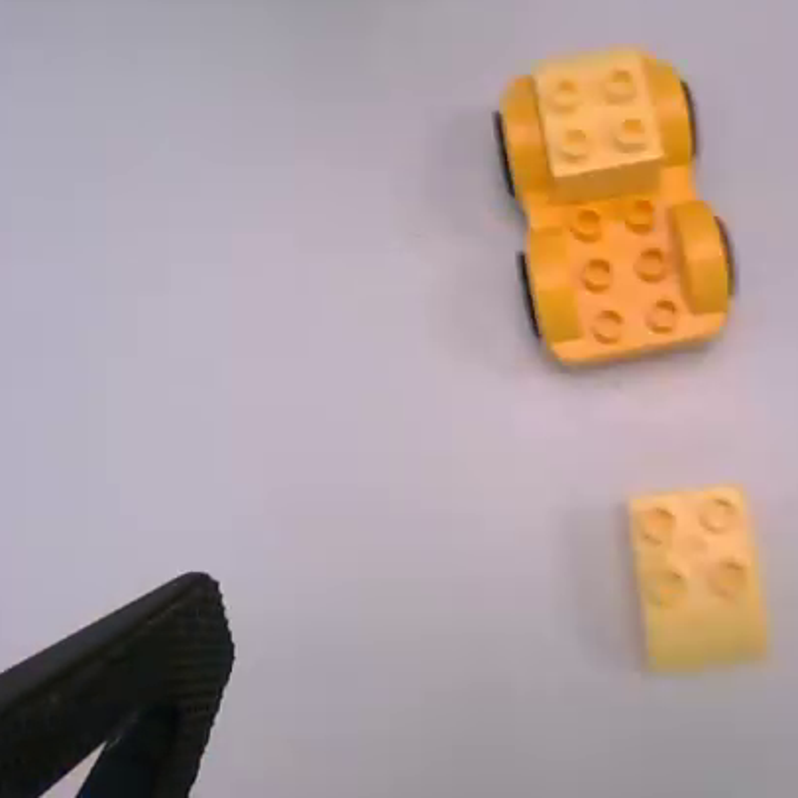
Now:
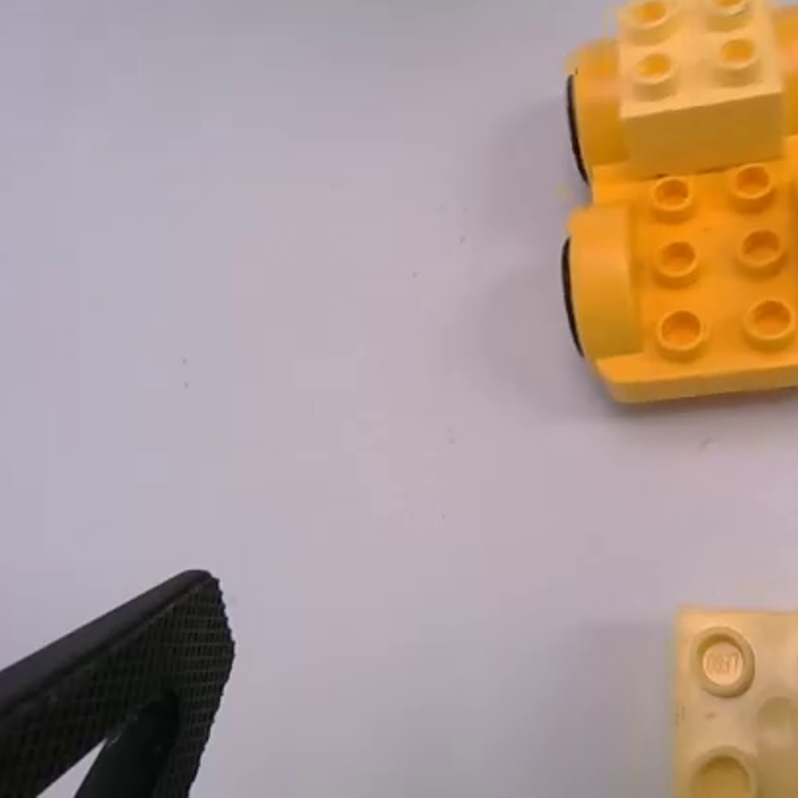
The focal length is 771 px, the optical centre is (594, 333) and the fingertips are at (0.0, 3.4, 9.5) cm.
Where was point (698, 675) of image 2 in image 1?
[643, 532]
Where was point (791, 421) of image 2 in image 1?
[675, 368]
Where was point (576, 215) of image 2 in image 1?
[528, 244]
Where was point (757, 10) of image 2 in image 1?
[640, 88]
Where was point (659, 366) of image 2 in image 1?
[596, 346]
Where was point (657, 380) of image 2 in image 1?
[594, 355]
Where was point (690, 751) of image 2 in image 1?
[645, 574]
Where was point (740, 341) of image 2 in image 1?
[646, 326]
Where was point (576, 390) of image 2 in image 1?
[526, 355]
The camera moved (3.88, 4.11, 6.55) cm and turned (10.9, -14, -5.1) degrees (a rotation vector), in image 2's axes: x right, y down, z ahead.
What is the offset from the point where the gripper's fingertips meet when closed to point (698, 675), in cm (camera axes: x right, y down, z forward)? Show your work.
Match in image 1: (643, 532)
Lens distortion: small
Without the rotation = (643, 532) rotated by (-10.9, 14, 5.1) degrees = (823, 726)
Shift in x = 823 - 698 = 125 px
Pixels from centre = 823 - 594 = 229 px
Depth = (focal length × move right - pixels from centre × move ahead) / shift = (771 × 3.88 - 229 × 6.55) / 125 = (2991.48 - 1499.95) / 125 = 1491.53 / 125 = 11.9 cm
Right of the camera = (x - centre x) × depth / focal length = (698 - 594) × 11.9 / 771 = 1.6 cm
Down from the camera = (y - centre y) × depth / focal length = (675 - 333) × 11.9 / 771 = 5.3 cm
From the fingertips = (right, down, depth) - fingertips = (1.6, 5.3, 11.9) - (0.0, 3.4, 9.5) = (1.6, 1.9, 2.4) cm
Is that point where the fingertips would close? no
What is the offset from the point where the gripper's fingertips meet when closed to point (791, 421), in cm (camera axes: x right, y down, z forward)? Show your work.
Match in image 1: (675, 368)
Lens distortion: small
Without the rotation = (675, 368) rotated by (-10.9, 14, 5.1) degrees = (870, 542)
Shift in y = 542 - 421 = 121 px
Pixels from centre = 542 - 333 = 209 px
Depth = (focal length × move down - pixels from centre × move ahead) / shift = (771 × 4.11 - 209 × 6.55) / 121 = (3168.81 - 1368.95) / 121 = 1799.86 / 121 = 14.9 cm
Right of the camera = (x - centre x) × depth / focal length = (791 - 594) × 14.9 / 771 = 3.8 cm
Down from the camera = (y - centre y) × depth / focal length = (421 - 333) × 14.9 / 771 = 1.7 cm
From the fingertips = (right, down, depth) - fingertips = (3.8, 1.7, 14.9) - (0.0, 3.4, 9.5) = (3.8, -1.7, 5.4) cm
Is that point where the fingertips would close? no
